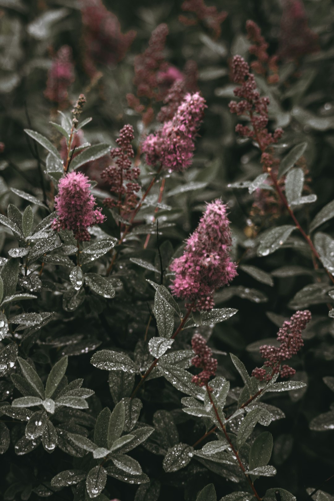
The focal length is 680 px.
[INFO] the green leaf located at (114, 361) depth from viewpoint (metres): 0.606
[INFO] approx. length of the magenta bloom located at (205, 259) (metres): 0.092
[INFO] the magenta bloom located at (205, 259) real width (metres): 0.045
